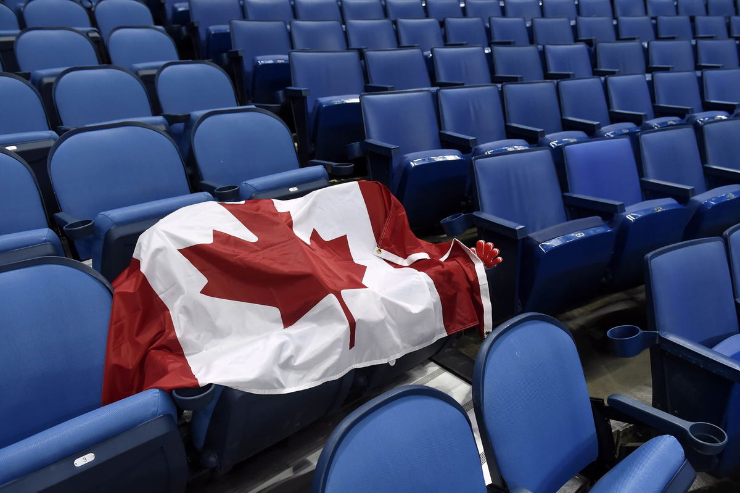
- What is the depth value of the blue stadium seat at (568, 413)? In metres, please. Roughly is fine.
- approximately 1.84 metres
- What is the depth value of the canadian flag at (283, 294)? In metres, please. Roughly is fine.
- approximately 2.15 metres
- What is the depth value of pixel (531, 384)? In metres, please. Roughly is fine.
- approximately 1.78 metres
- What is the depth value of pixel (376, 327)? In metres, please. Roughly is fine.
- approximately 2.18 metres
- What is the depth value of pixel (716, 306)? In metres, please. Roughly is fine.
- approximately 2.46 metres
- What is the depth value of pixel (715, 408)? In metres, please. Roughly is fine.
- approximately 2.15 metres
